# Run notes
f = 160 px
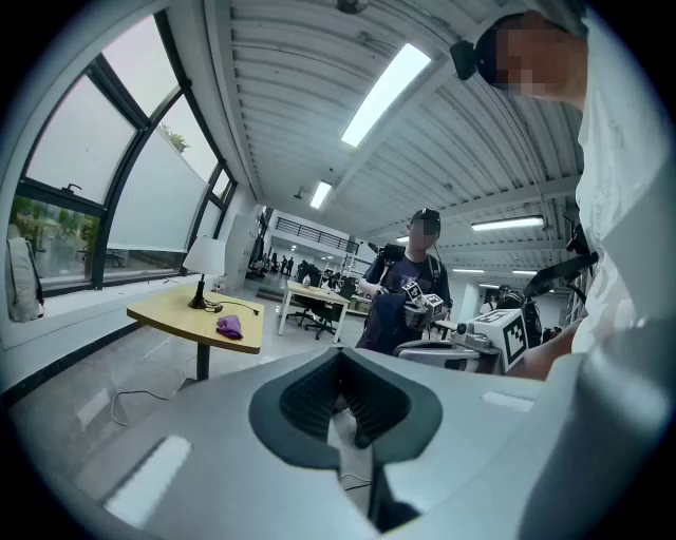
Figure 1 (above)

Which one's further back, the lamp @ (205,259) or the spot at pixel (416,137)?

The spot at pixel (416,137)

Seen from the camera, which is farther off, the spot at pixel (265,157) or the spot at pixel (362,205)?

The spot at pixel (362,205)

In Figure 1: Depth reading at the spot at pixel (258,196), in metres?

4.11m

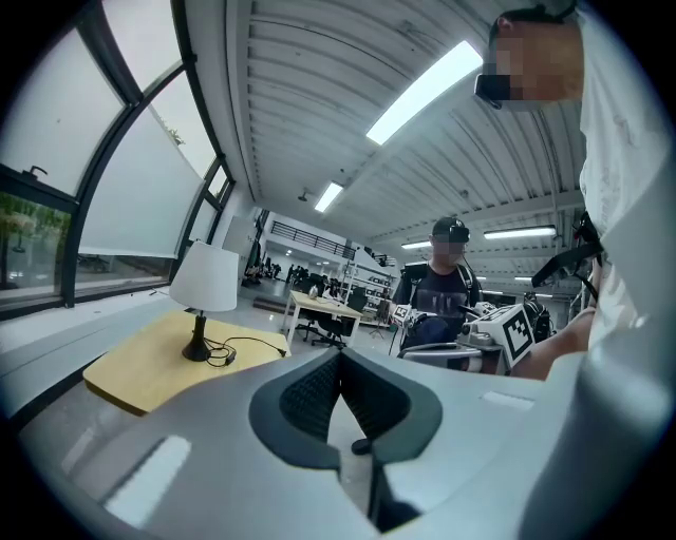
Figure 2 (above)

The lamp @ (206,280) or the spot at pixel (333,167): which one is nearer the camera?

The lamp @ (206,280)

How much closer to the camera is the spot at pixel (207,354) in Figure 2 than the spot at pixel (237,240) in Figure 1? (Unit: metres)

2.75m

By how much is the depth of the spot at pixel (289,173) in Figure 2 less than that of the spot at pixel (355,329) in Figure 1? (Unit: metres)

0.72m

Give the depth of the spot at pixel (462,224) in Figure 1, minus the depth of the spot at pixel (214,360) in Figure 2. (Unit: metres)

2.44m

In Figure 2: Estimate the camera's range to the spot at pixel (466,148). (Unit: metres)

1.22m

